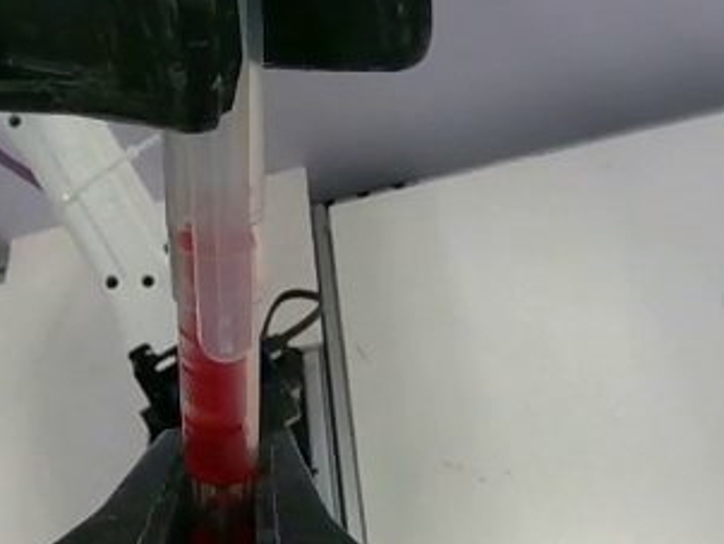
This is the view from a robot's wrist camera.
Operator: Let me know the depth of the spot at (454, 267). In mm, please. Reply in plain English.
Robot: Depth: 688 millimetres.
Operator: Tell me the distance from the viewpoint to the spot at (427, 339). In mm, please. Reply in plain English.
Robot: Roughly 647 millimetres.
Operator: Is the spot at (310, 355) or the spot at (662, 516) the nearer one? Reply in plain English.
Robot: It looks like the spot at (662, 516) is nearer.
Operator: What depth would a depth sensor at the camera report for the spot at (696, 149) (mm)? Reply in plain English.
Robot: 715 millimetres from the camera.
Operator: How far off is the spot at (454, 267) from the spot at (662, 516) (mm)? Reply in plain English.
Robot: Close to 233 millimetres.
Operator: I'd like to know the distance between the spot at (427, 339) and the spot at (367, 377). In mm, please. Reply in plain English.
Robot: My estimate is 49 millimetres.
